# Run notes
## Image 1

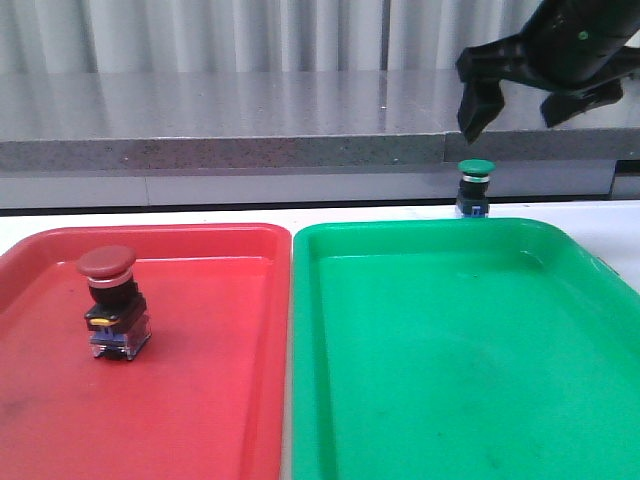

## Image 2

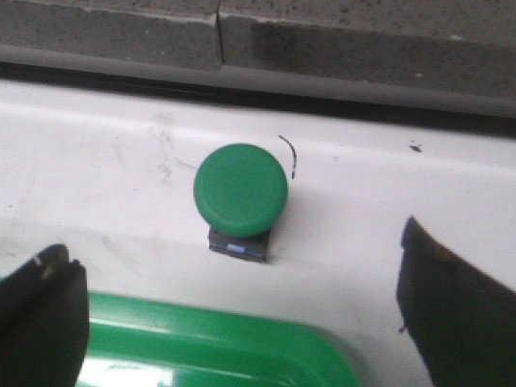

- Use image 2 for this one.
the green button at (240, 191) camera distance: 187 mm
